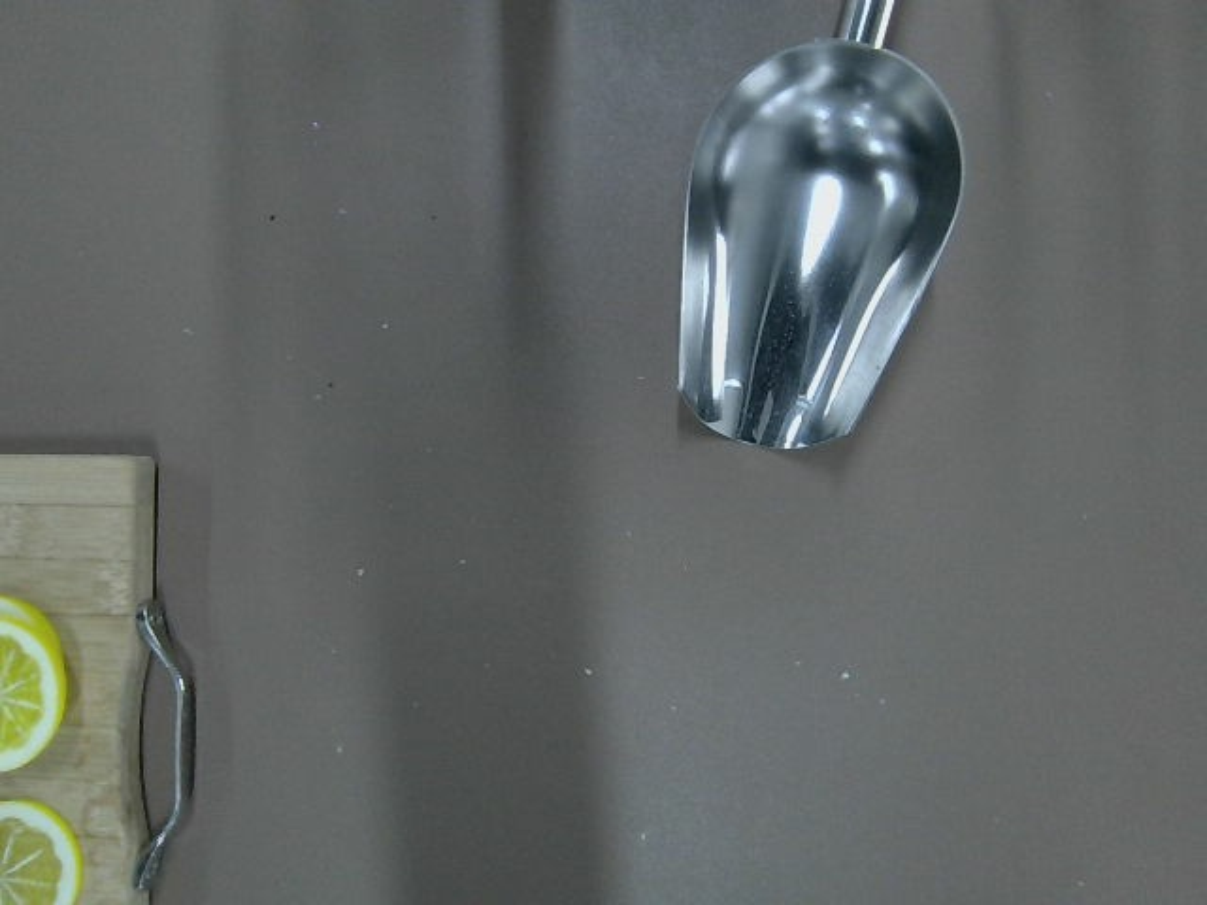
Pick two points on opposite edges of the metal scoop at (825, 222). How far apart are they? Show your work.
Actual span: about 9.3 cm
Opposite edges: (689, 198), (943, 244)
Apparent span = sqrt((943 - 689)^2 + (244 - 198)^2) = 258 px
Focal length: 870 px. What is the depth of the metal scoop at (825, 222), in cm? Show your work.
Depth = focal length * actual span / apparent span = 870 * 9.3 / 258 = 31.4 cm
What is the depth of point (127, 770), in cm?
35.5
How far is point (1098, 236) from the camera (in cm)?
34.4
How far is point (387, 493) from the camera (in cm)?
36.2
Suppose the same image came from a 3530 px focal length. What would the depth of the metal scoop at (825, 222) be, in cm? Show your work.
Depth = focal length * actual span / apparent span = 3530 * 9.3 / 258 = 127.2 cm
